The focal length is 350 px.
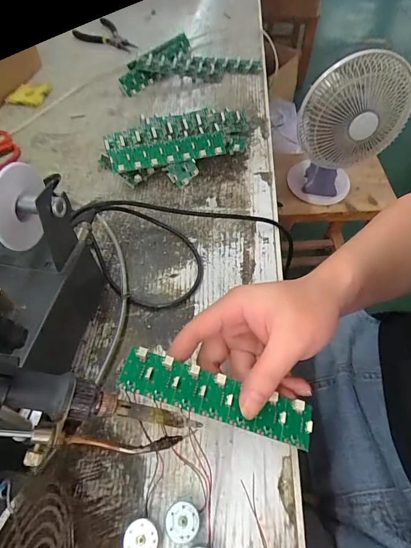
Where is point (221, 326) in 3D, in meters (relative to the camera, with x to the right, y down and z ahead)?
(0.012, 0.039, 0.259)

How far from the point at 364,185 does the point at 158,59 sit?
574mm

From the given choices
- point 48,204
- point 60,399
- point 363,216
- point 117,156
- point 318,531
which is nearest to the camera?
point 60,399

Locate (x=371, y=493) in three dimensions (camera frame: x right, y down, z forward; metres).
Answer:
(0.155, 0.205, 0.323)

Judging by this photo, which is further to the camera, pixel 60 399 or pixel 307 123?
pixel 307 123

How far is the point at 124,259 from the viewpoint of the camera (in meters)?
0.367

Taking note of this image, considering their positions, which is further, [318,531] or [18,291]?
[318,531]

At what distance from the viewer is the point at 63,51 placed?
618mm

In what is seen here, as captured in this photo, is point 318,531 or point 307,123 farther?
point 307,123

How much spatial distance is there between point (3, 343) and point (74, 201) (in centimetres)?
27.8

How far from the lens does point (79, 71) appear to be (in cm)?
62.1

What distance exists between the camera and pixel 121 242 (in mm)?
384

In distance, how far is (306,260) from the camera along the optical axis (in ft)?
3.442

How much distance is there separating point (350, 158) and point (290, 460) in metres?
0.606

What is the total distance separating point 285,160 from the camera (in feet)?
2.924

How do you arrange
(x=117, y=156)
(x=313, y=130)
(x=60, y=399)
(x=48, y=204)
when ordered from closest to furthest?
(x=60, y=399)
(x=48, y=204)
(x=117, y=156)
(x=313, y=130)

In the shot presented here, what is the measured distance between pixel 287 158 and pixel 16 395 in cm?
87.0

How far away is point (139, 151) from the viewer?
0.411 meters

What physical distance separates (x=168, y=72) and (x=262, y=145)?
0.222 metres

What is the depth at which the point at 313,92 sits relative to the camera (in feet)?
2.002

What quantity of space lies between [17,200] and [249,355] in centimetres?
21.3

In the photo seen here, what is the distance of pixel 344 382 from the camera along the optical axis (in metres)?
0.386

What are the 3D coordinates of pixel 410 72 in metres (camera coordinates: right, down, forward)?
(0.358, -0.353, 0.605)
